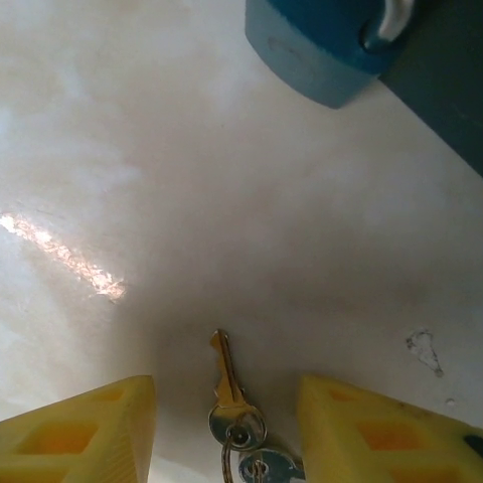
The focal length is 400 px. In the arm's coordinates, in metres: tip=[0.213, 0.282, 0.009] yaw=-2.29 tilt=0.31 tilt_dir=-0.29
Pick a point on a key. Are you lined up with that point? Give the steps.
Key: at (222, 367)
Going straight down, the gripper lands at: (227, 394)
Error right in the picture ≈ -0.002 m
Error up in the picture ≈ 0.006 m
Picture right, in the arm's axes = (cos(yaw), sin(yaw)) = (cos(-2.29), sin(-2.29)) = (-0.659, -0.752)
Picture up, in the arm's axes = (-sin(yaw), cos(yaw)) = (0.752, -0.659)
Move = error right · picture right + error up · picture up = -0.002 · (-0.659, -0.752) + 0.006 · (0.752, -0.659) = (0.006, -0.002) m
New position = tip + move = (0.213, 0.282) + (0.006, -0.002) = (0.219, 0.280) m
Length of the move = √(0.006² + (-0.002)²) = 0.006 m
Lined up (within 0.02 m)? 0.006 < 0.02, so yes
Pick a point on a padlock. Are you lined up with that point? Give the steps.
Padlock: at (325, 51)
Going straight down, the gripper lands at: (227, 394)
Error right in the picture ≈ 0.017 m
Error up in the picture ≈ 0.068 m
Picture right, in the arm's axes = (cos(yaw), sin(yaw)) = (cos(-2.29), sin(-2.29)) = (-0.659, -0.752)
Picture up, in the arm's axes = (-sin(yaw), cos(yaw)) = (0.752, -0.659)
Move = error right · picture right + error up · picture up = 0.017 · (-0.659, -0.752) + 0.068 · (0.752, -0.659) = (0.040, -0.058) m
New position = tip + move = (0.213, 0.282) + (0.040, -0.058) = (0.253, 0.224) m
Length of the move = √(0.040² + (-0.058)²) = 0.070 m
Lined up (within 0.02 m)? 0.070 ≥ 0.02, so no
